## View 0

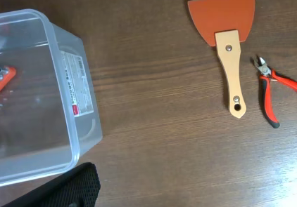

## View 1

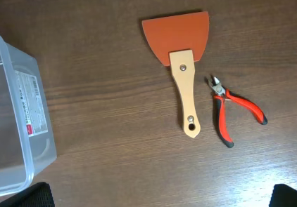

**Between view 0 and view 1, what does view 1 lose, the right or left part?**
left

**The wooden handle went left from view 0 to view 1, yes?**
yes

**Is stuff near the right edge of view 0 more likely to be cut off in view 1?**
no

